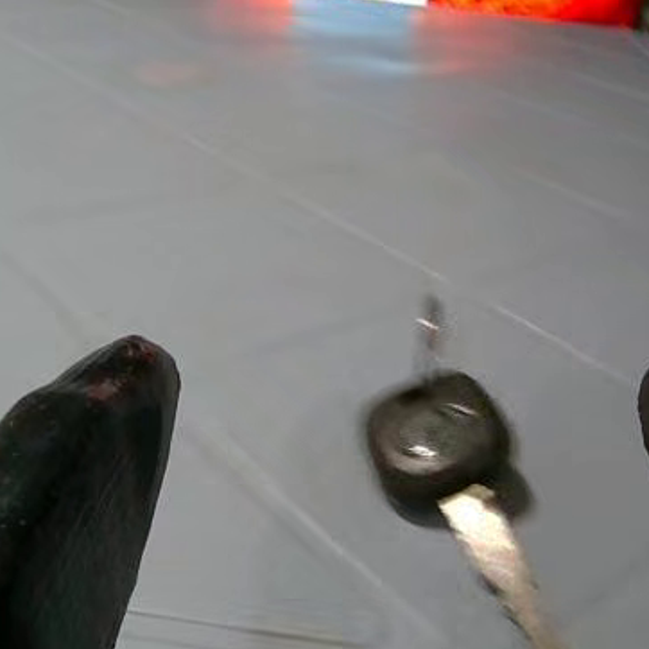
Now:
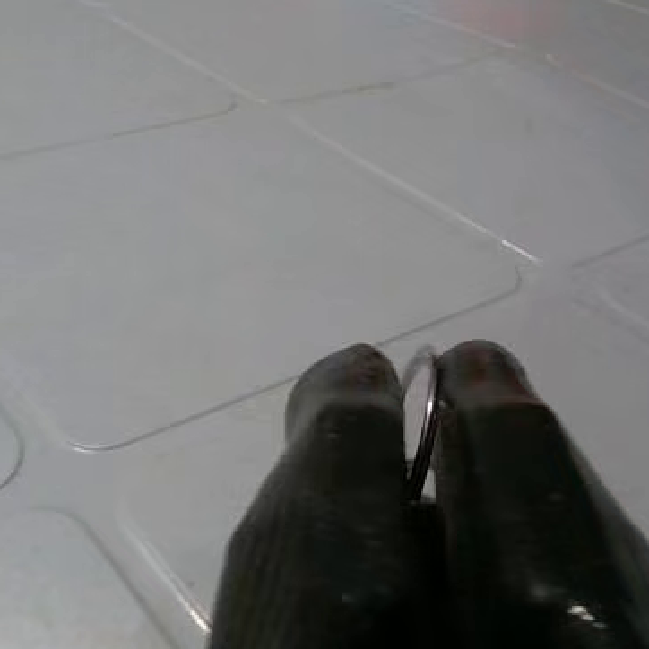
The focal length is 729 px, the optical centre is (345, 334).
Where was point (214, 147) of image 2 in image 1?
[226, 205]
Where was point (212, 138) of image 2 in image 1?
[225, 198]
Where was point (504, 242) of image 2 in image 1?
[429, 270]
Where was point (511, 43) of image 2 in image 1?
[451, 136]
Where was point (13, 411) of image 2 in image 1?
hidden
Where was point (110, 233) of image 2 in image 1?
[157, 258]
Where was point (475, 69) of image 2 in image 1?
[421, 154]
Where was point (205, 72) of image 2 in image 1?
[218, 152]
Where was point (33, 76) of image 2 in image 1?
[91, 152]
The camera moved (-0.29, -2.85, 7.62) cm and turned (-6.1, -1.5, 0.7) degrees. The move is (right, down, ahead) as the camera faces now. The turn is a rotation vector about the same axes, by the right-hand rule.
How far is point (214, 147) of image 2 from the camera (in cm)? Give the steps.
Same point in image 1: (226, 205)
Lens distortion: small
With the camera's turn undone = (226, 205) rotated by (6.1, 1.5, -0.7) degrees = (241, 125)
Parallax in x = 241 - 214 = 27 px
Pixels from centre = 241 - 345 = -104 px
Depth = (focal length × move right - pixels from centre × move ahead) / parallax = (729 × (-0.29) - (-104) × 7.62) / 27 = (-211.41 - (-792.48)) / 27 = 581.07 / 27 = 21.5 cm
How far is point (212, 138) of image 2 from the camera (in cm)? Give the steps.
Same point in image 1: (225, 198)
Lens distortion: small
With the camera's turn undone = (225, 198) rotated by (6.1, 1.5, -0.7) degrees = (240, 118)
Parallax in x = 240 - 212 = 28 px
Pixels from centre = 240 - 345 = -105 px
Depth = (focal length × move right - pixels from centre × move ahead) / parallax = (729 × (-0.29) - (-105) × 7.62) / 28 = (-211.41 - (-800.1)) / 28 = 588.69 / 28 = 21.0 cm
